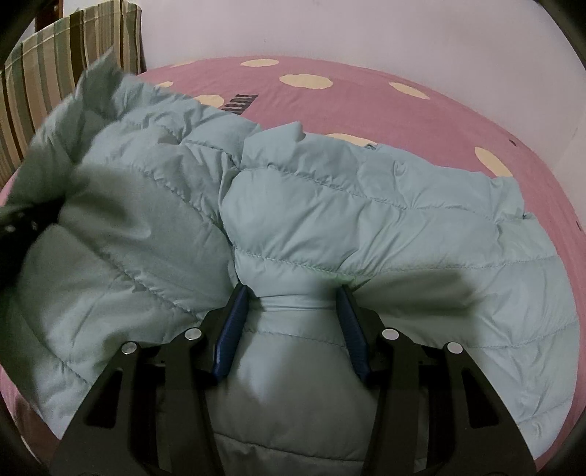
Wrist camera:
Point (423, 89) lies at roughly 438 millimeters from the camera.
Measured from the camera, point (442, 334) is 98 millimeters away.
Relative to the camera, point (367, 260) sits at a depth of 111 millimeters.
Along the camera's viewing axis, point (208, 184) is 128 millimeters out.
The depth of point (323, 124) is 249 millimeters.
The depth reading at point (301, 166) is 129 millimeters.
